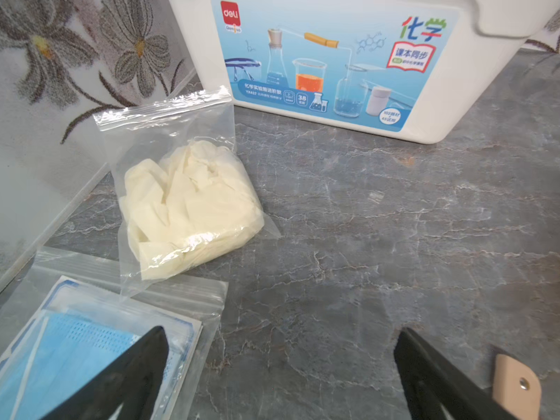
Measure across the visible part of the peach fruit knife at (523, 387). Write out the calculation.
Real size ≈ 2.8 cm
Opposite edges: (492, 385), (541, 389)
Size in the image = √((541 - 492)² + (389 - 385)²) = 49 px
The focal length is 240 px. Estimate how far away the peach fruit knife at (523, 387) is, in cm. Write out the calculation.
Depth = focal length × real size / size in the image = 240 × 2.8 / 49 = 13.7 cm
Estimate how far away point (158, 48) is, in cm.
32.6
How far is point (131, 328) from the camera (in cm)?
16.2
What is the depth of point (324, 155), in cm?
24.1
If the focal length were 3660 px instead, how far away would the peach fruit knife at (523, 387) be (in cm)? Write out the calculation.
Depth = focal length × real size / size in the image = 3660 × 2.8 / 49 = 209.1 cm
